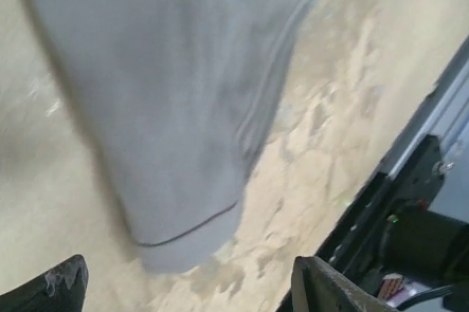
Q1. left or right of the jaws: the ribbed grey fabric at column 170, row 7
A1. Left

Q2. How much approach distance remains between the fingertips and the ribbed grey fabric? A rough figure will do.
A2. 0.12 meters

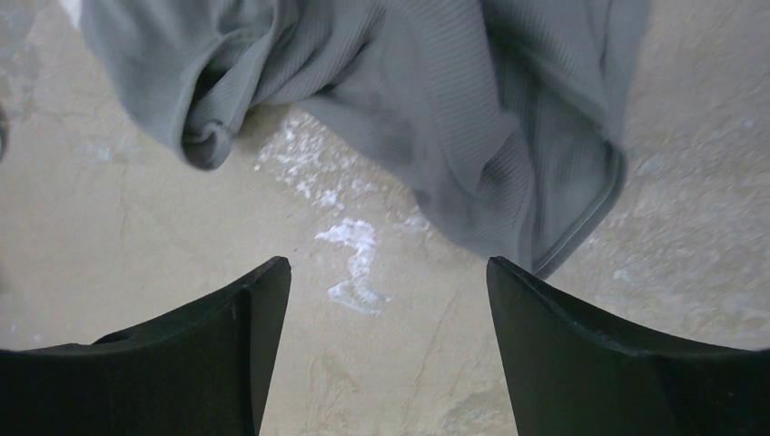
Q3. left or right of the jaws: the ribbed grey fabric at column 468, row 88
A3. Right

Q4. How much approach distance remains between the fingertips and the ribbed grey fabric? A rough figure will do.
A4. 0.03 meters

